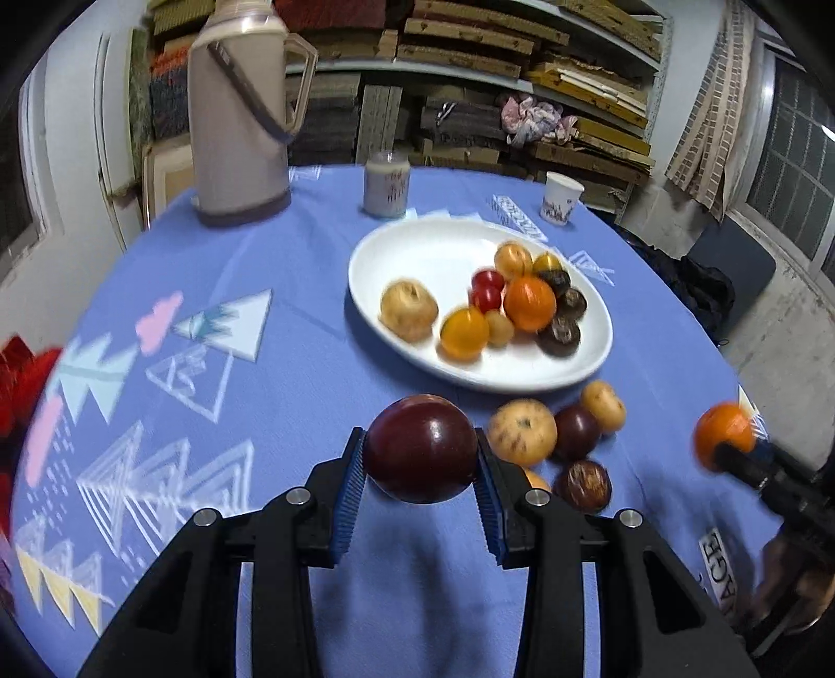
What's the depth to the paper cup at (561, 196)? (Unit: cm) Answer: 47.0 cm.
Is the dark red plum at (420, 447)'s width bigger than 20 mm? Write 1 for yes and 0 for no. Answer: 1
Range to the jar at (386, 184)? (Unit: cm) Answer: 39.1 cm.
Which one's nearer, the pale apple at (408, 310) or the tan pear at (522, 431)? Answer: The tan pear.
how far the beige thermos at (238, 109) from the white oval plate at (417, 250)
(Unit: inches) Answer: 12.3 in.
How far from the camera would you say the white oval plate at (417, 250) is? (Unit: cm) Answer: 34.8 cm.
